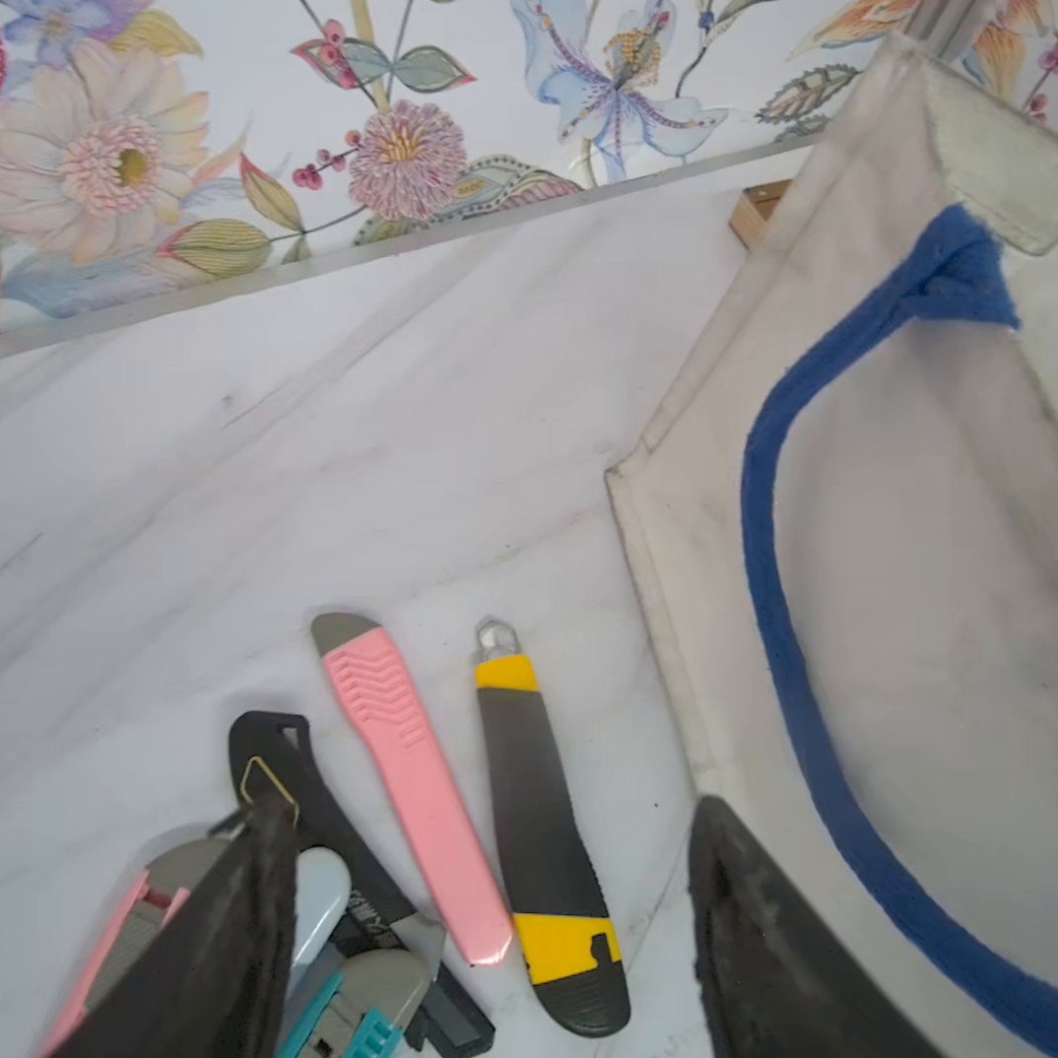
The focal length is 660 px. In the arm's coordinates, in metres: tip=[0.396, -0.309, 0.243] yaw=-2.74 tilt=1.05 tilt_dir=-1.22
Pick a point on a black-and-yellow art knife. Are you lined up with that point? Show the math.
Black-and-yellow art knife: pixel (561, 918)
Where the gripper would land if lowered vertically: (451, 896)
Offset right in the image ≈ 0.046 m
Offset up in the image ≈ -0.007 m
Image right, in the arm's axes = (cos(yaw), sin(yaw)) = (cos(-2.74), sin(-2.74)) = (-0.920, -0.391)
Image up, in the arm's axes = (-sin(yaw), cos(yaw)) = (0.391, -0.920)
Move = offset right × image right + offset up × image up = 0.046 × (-0.920, -0.391) + (-0.007) × (0.391, -0.920) = (-0.045, -0.012) m
Goal = tip + move = (0.396, -0.309) + (-0.045, -0.012) = (0.351, -0.321) m
Length of the move = √((-0.045)² + (-0.012)²) = 0.047 m
Lined up (within 0.02 m)? 0.047 ≥ 0.02, so no
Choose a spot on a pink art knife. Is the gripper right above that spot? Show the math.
Pink art knife: pixel (363, 664)
Where the gripper would land if lowered vertically: (451, 896)
Offset right in the image ≈ -0.046 m
Offset up in the image ≈ 0.089 m
Image right, in the arm's axes = (cos(yaw), sin(yaw)) = (cos(-2.74), sin(-2.74)) = (-0.920, -0.391)
Image up, in the arm's axes = (-sin(yaw), cos(yaw)) = (0.391, -0.920)
Move = offset right × image right + offset up × image up = -0.046 × (-0.920, -0.391) + 0.089 × (0.391, -0.920) = (0.077, -0.064) m
Goal = tip + move = (0.396, -0.309) + (0.077, -0.064) = (0.473, -0.373) m
Length of the move = √(0.077² + (-0.064)²) = 0.100 m
Lined up (within 0.02 m)? 0.100 ≥ 0.02, so no
